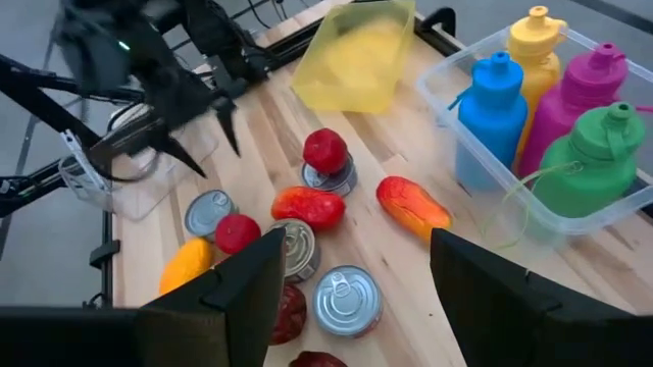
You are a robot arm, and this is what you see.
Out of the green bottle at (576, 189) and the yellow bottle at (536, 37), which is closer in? the green bottle
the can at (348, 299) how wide 8.6 centimeters
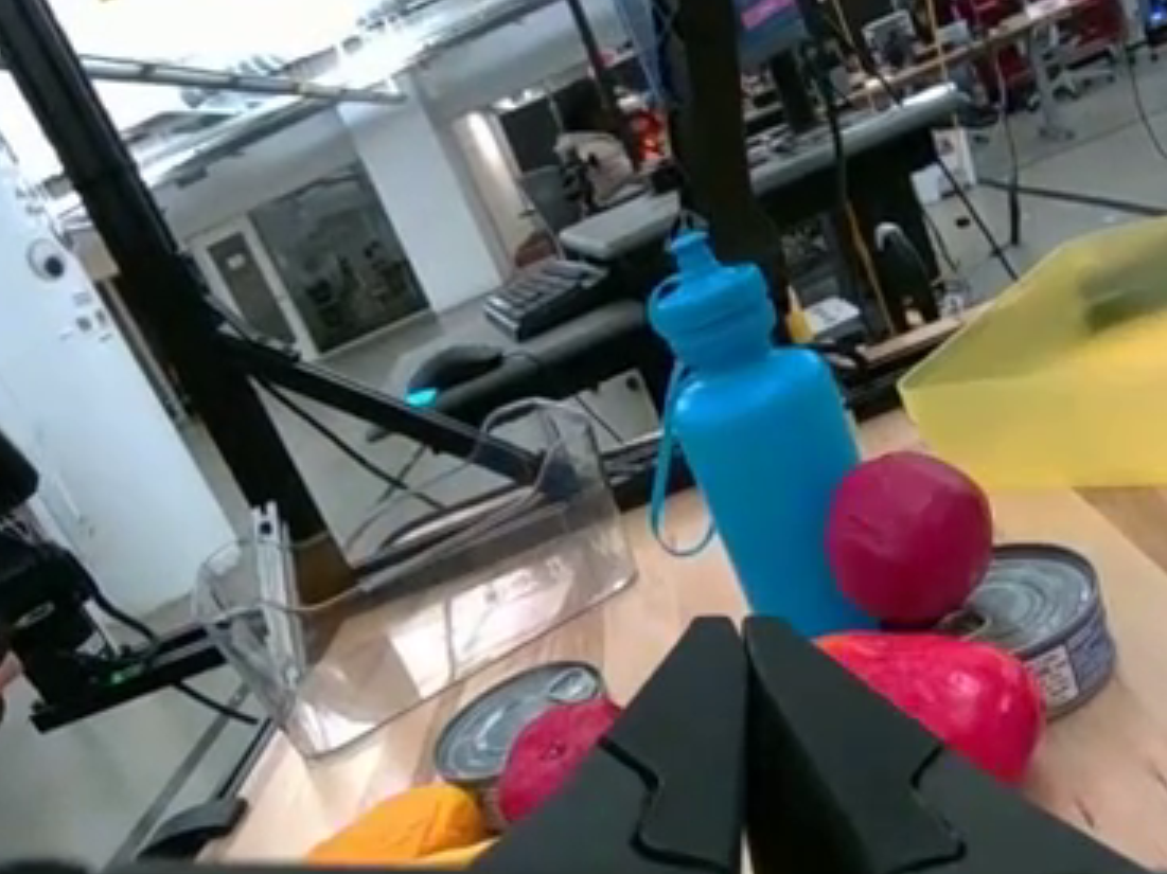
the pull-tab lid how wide 5.0 centimeters
